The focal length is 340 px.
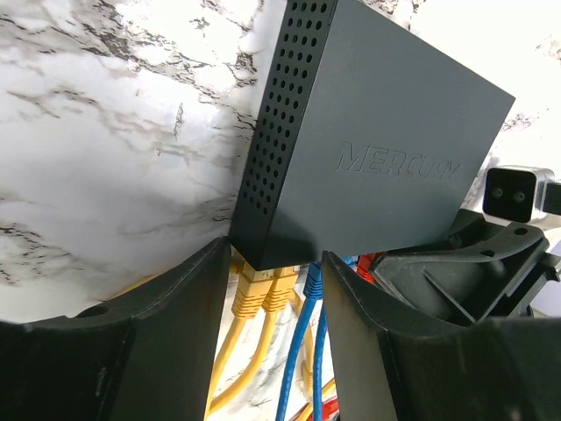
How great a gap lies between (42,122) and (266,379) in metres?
0.204

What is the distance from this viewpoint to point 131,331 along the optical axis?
6.8 centimetres

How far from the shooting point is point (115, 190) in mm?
114

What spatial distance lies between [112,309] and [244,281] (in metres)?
0.069

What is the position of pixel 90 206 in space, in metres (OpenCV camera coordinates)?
(-0.063, -0.003, 0.111)

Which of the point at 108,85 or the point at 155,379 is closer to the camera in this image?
the point at 155,379

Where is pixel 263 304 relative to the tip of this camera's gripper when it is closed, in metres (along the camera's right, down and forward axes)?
(-0.003, 0.024, 0.014)

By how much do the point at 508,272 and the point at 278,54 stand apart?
20.1 centimetres

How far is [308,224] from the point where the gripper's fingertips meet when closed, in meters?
0.023

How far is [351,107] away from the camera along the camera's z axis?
0.421 ft

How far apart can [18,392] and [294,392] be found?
0.845 ft

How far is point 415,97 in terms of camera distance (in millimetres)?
147

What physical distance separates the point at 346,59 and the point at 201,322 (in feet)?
0.338

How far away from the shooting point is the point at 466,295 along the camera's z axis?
0.225 meters

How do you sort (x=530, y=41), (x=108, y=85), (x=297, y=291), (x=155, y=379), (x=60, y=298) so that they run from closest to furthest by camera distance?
(x=155, y=379) < (x=108, y=85) < (x=60, y=298) < (x=297, y=291) < (x=530, y=41)

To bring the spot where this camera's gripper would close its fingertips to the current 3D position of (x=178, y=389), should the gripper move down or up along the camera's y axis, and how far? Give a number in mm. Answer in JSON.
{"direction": "down", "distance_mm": 29}

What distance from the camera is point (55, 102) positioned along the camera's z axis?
9.3 cm

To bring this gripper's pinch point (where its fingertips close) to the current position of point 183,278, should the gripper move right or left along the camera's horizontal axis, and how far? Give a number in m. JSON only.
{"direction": "left", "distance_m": 0.025}

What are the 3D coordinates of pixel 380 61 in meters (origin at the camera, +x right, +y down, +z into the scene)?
(0.036, -0.057, 0.127)

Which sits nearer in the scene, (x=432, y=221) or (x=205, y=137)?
(x=205, y=137)

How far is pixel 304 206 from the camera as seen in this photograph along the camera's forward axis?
0.454 ft

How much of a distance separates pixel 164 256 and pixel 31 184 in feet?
0.173

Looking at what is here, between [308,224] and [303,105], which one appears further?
[308,224]

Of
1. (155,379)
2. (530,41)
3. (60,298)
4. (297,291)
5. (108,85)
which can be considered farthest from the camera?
(530,41)

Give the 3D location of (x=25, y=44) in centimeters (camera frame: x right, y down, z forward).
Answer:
(-6.4, -4.2, 8.4)

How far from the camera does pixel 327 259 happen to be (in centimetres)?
12.9

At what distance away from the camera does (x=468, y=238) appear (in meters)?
0.256
